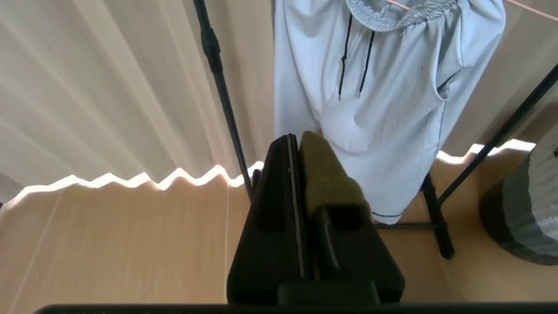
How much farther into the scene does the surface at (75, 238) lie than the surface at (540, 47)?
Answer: 44.7 cm
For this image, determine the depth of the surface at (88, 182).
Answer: 132.1 cm
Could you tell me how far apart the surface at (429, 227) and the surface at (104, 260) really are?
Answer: 133.1 cm
